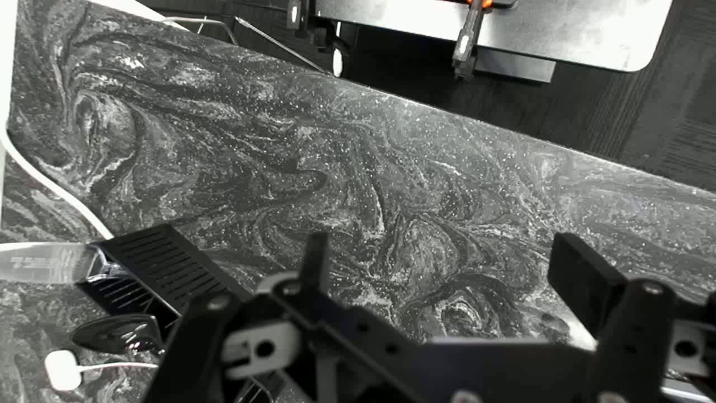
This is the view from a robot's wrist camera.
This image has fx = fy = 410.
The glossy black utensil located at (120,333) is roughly 4.0 cm across.
